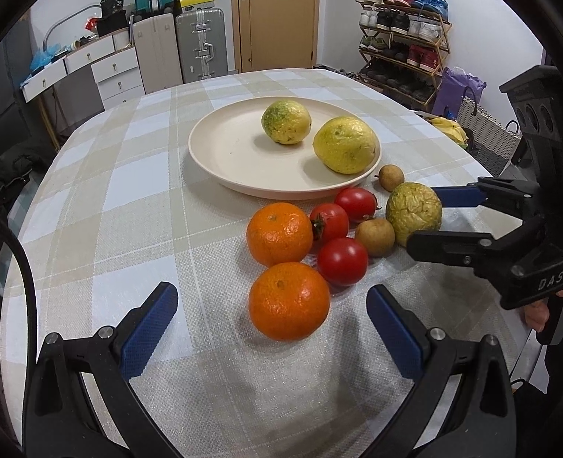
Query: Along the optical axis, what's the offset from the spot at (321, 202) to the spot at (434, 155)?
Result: 0.086 m.
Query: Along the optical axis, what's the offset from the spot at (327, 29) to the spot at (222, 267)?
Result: -1.472 m.
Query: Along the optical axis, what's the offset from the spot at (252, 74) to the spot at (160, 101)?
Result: -0.104 m.
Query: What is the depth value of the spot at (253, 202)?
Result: 0.213 m.
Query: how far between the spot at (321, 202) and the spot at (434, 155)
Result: 0.250 m.
